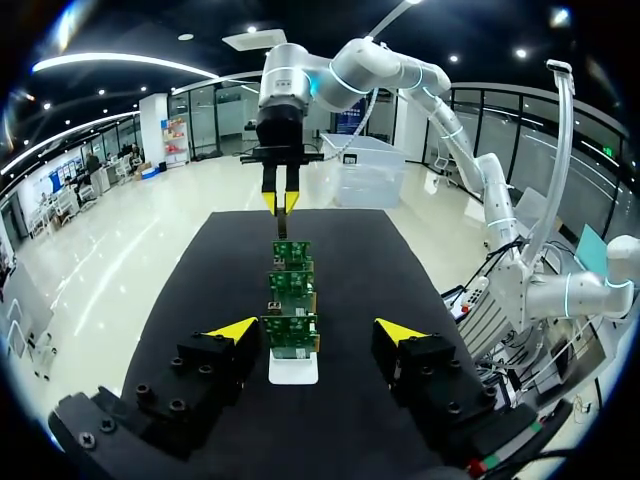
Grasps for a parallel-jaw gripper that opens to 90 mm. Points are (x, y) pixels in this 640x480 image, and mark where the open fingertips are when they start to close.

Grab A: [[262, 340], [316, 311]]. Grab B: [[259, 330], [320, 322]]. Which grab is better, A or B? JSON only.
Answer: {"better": "B", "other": "slips"}

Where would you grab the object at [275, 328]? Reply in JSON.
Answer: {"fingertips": [[254, 325], [326, 325]]}

